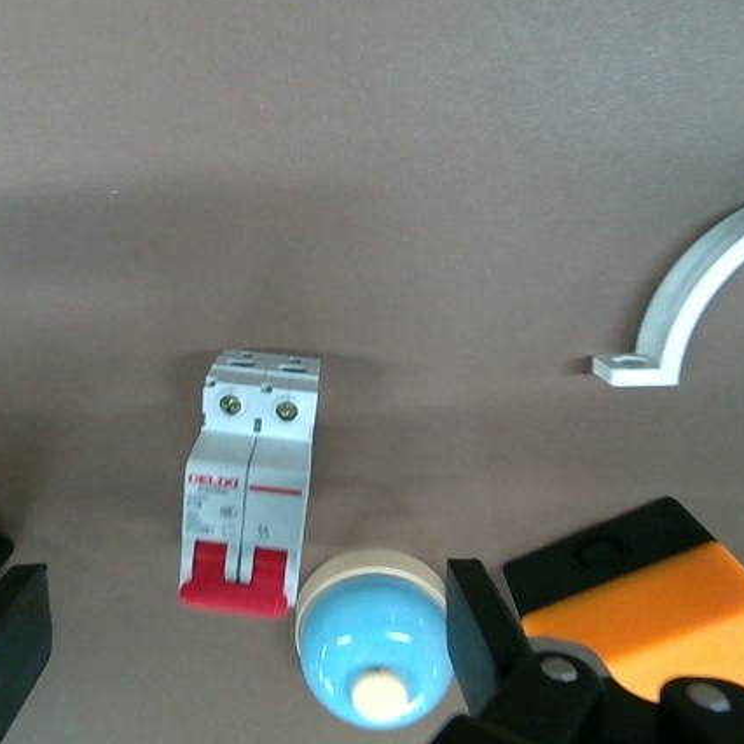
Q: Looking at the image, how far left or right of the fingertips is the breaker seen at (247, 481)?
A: Left: 2mm
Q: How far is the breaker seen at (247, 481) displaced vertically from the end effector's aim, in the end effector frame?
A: Up: 12mm
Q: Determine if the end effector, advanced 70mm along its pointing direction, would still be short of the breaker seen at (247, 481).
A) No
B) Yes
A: A) No
